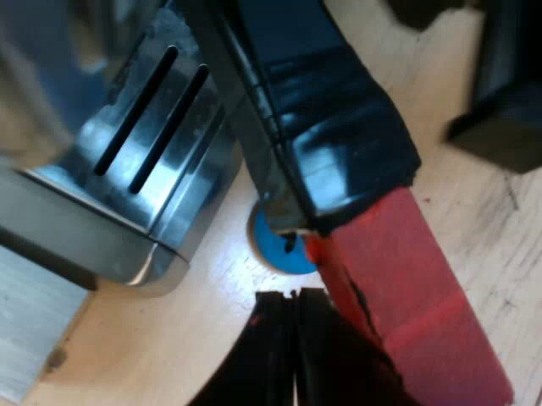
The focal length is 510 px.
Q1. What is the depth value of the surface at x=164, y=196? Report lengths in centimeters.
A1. 21.9

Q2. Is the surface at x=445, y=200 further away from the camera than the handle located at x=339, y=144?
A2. yes

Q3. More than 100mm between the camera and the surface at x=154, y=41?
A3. yes

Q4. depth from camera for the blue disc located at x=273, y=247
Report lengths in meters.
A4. 0.273

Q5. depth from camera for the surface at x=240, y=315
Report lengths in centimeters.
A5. 27.7

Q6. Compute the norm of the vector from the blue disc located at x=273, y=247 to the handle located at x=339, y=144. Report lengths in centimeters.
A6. 17.9

